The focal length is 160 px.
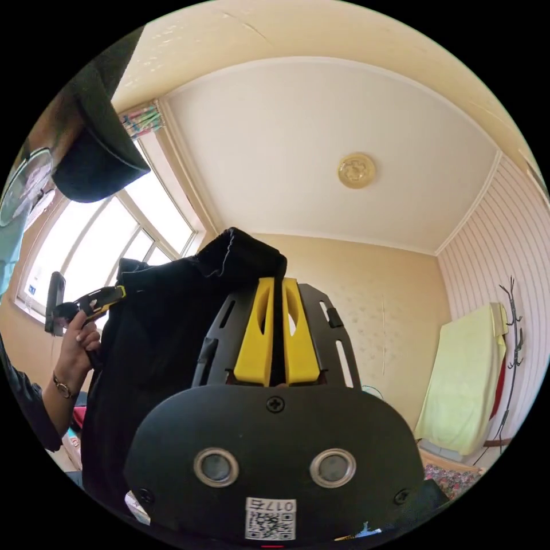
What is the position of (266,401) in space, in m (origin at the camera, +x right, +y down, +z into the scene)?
(-0.003, 0.041, 0.045)

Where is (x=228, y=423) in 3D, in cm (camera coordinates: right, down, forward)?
(-1.5, 4.6, 3.9)

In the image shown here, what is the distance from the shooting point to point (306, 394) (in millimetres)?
47

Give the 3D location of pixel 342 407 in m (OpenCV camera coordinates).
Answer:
(0.023, 0.043, 0.042)

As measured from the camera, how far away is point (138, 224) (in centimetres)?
166.8

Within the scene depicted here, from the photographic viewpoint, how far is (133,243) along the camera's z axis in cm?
164.7

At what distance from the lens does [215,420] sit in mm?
39

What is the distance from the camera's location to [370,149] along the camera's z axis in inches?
44.05

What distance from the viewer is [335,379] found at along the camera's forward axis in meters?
0.06

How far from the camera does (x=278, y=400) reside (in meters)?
0.05

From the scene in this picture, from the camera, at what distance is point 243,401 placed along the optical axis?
45 millimetres

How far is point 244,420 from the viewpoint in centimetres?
4.0

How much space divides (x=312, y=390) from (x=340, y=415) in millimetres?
13
